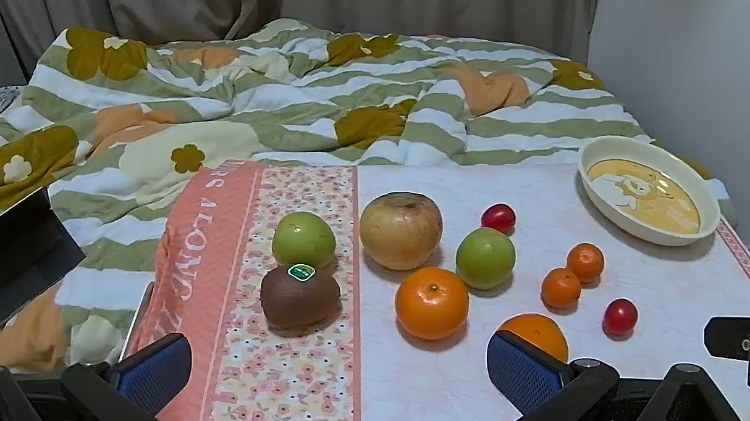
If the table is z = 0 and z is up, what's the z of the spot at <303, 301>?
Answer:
~3.0 cm
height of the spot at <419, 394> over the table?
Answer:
~0.0 cm
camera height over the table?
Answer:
~30.9 cm
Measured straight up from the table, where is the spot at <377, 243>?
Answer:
~3.8 cm
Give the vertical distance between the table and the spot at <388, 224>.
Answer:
~5.4 cm
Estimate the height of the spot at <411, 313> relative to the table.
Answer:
~3.1 cm
